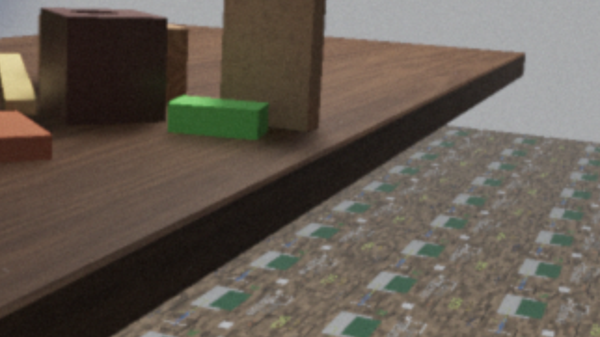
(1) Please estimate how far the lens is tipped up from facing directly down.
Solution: about 77°
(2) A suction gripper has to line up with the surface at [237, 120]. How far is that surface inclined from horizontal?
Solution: about 89°
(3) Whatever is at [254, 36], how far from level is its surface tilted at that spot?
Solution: about 90°
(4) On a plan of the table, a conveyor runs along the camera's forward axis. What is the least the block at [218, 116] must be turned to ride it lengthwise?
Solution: about 81°
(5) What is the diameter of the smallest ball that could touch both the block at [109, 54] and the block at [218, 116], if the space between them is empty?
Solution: about 1cm
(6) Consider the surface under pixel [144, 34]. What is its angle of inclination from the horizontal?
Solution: about 90°
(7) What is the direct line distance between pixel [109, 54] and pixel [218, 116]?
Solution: about 7cm
